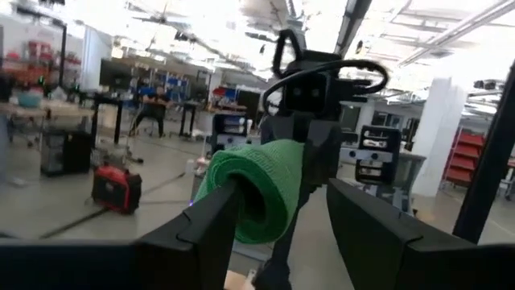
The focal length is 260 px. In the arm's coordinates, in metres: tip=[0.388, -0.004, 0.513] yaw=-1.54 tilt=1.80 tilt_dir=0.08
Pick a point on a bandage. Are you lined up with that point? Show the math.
Bandage: pixel (257, 185)
Spot straight below the gripper: (283, 192)
Gap right in the picture ≈ -0.011 m
Gap up in the picture ≈ -0.005 m, ignoring height (the point only appears above the landing spot because of the viewpoint)
Picture right, in the arm's axes = (cos(yaw), sin(yaw)) = (cos(-1.54), sin(-1.54)) = (0.031, -1.000)
Picture up, in the arm's axes = (-sin(yaw), cos(yaw)) = (1.000, 0.031)
Move = gap right × picture right + gap up × picture up = -0.011 × (0.031, -1.000) + (-0.005) × (1.000, 0.031) = (-0.005, 0.011) m
New position = tip + move = (0.388, -0.004) + (-0.005, 0.011) = (0.383, 0.007) m
Length of the move = √((-0.005)² + 0.011²) = 0.012 m
Lined up (within 0.02 m)? 0.012 < 0.02, so yes
